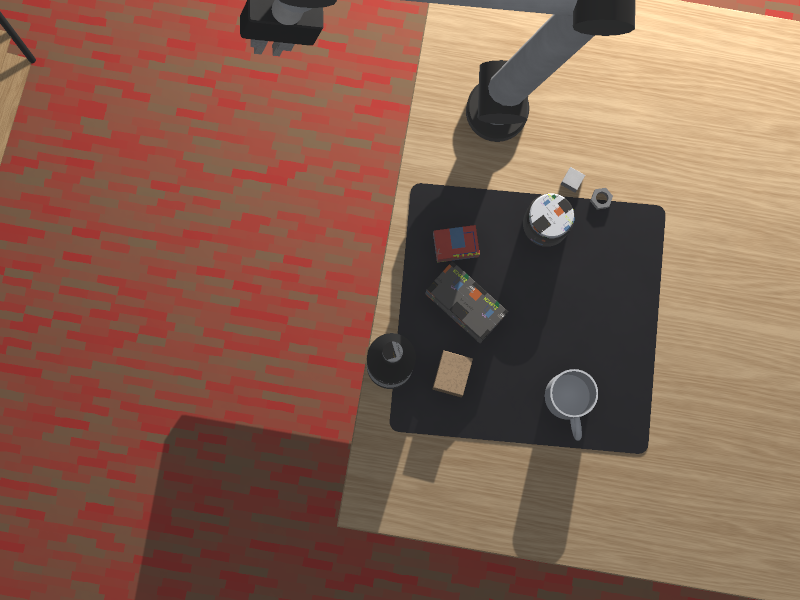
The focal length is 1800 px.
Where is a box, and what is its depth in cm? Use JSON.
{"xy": [466, 302], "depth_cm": 291.6}
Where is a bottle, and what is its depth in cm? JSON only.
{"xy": [390, 360], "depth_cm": 267.5}
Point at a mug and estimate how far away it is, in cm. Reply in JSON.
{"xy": [571, 397], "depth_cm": 297.2}
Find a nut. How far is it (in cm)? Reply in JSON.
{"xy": [606, 194], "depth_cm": 300.3}
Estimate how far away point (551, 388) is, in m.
2.887
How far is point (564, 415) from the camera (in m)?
2.891
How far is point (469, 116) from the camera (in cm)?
299.3
